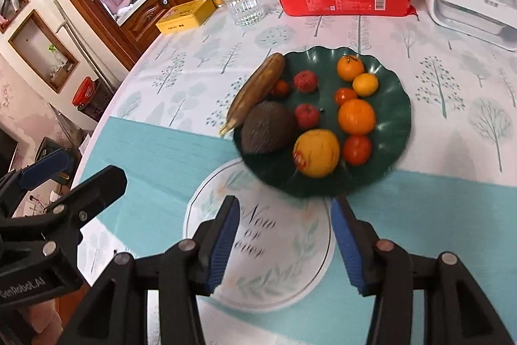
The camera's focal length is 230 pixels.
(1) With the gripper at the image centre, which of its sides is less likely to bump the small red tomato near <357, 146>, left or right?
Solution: Left
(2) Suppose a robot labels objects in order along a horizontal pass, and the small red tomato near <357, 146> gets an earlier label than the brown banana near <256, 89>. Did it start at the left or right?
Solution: Right
